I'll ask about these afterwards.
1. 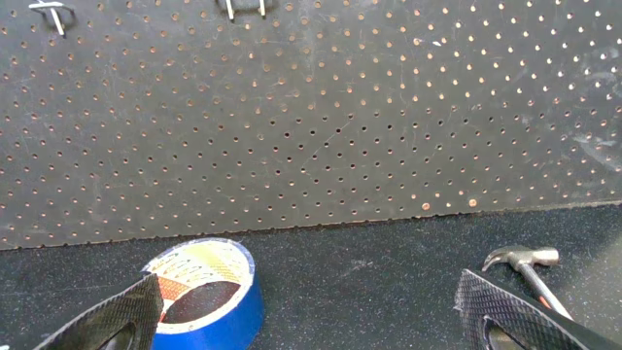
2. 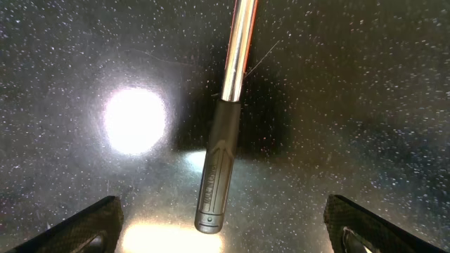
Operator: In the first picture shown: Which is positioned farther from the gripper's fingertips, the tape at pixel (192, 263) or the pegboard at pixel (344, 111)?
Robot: The pegboard.
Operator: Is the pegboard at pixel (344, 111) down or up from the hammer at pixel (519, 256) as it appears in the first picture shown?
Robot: Up.
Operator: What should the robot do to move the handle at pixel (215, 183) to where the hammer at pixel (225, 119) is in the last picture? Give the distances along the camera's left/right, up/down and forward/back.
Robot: Right by 1 cm, up by 3 cm and back by 1 cm.
